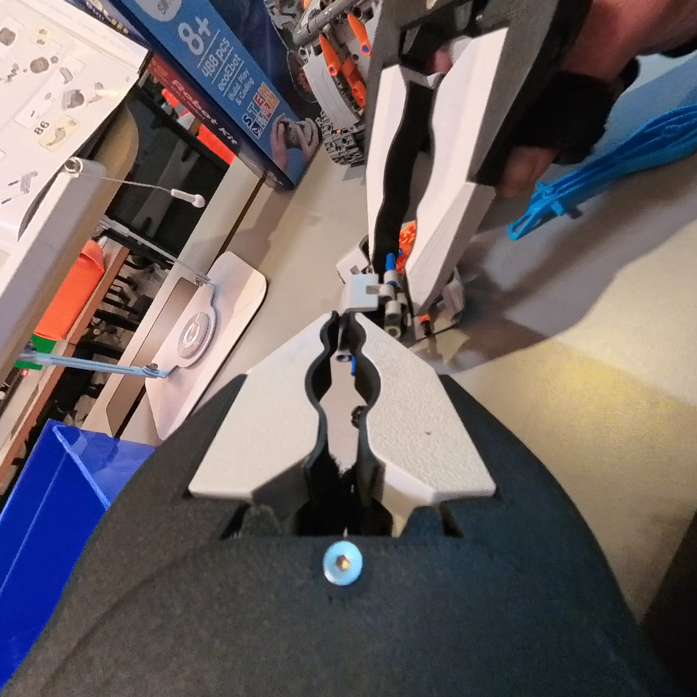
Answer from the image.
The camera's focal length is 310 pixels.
depth from camera for the spot at (427, 462)
In cm, please. Leave out the unit.
Answer: 6.9
quick q: the spot at (133, 209) under 70cm from the cam?
Answer: No.
which is nearer, the spot at (297, 591) or the spot at (388, 147)
Answer: spot at (297, 591)
What's farther from the viewpoint: the spot at (443, 181) or the spot at (43, 231)?
Answer: spot at (43, 231)
